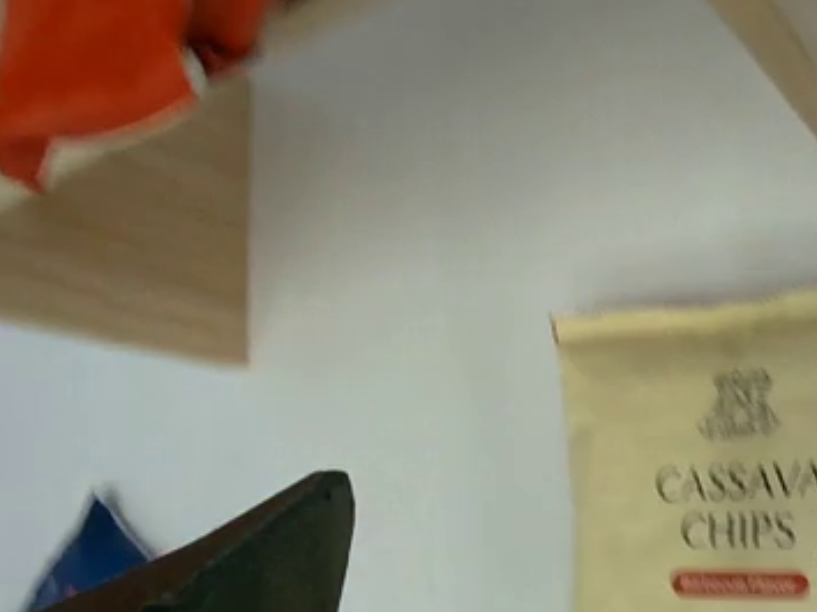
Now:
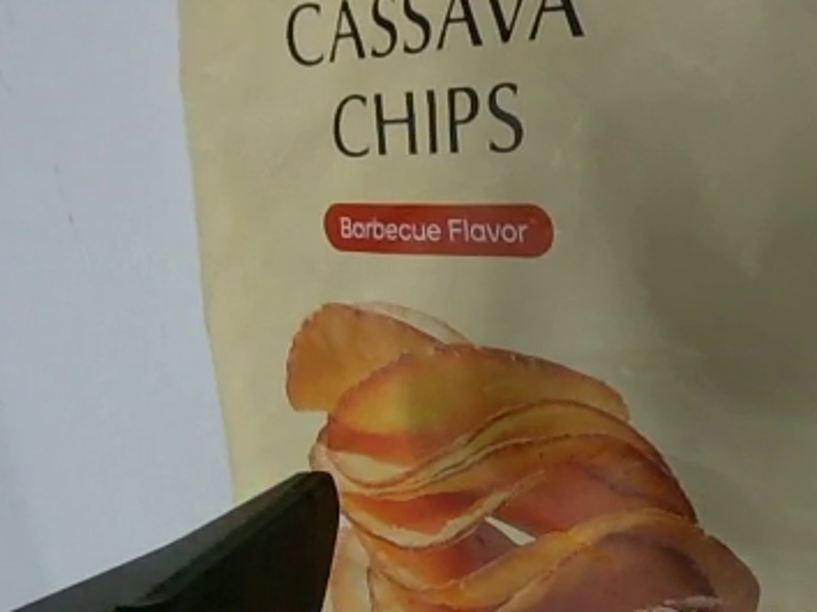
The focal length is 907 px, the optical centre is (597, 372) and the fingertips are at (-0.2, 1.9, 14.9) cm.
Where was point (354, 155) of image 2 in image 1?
[694, 547]
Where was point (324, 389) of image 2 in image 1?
out of view
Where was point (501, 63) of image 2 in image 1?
[784, 505]
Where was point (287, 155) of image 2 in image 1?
[649, 546]
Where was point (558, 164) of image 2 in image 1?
[814, 554]
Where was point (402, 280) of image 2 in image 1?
out of view
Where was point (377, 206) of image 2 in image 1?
[707, 573]
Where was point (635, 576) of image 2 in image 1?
out of view
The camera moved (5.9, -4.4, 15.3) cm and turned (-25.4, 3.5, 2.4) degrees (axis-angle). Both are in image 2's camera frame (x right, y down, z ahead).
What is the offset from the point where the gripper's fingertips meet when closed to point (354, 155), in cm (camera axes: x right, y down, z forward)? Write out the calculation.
Match in image 1: (694, 547)
Lens distortion: small
Without the rotation = (694, 547) rotated by (25.4, -3.5, -2.4) degrees = (637, 135)
Disparity in x = 637 - 354 = 283 px
Pixels from centre = 637 - 597 = 40 px
Depth = (focal length × move right - pixels from centre × move ahead) / disparity = (907 × 5.9 - 40 × 15.3) / 283 = (5351.3 - 612) / 283 = 4739.3 / 283 = 16.7 cm
Right of the camera = (x - centre x) × depth / focal length = (354 - 597) × 16.7 / 907 = -4.5 cm
Down from the camera = (y - centre y) × depth / focal length = (155 - 372) × 16.7 / 907 = -4.0 cm
From the fingertips = (right, down, depth) - fingertips = (-4.5, -4.0, 16.7) - (-0.2, 1.9, 14.9) = (-4.3, -5.9, 1.8) cm
Between the fingers? no
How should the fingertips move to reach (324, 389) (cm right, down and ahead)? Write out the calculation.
Match in image 1: out of view, so can't triangulate
Estimated depth ≈ 18.6 cm
Right of the camera = (x - centre x) × depth / focal length = (324 - 597) × 18.6 / 907 = -5.6 cm
Down from the camera = (y - centre y) × depth / focal length = (389 - 372) × 18.6 / 907 = 0.3 cm
From the fingertips = (right, down, depth) - fingertips = (-5.6, 0.3, 18.6) - (-0.2, 1.9, 14.9) = (-5.4, -1.6, 3.7) cm
Between the fingers? no
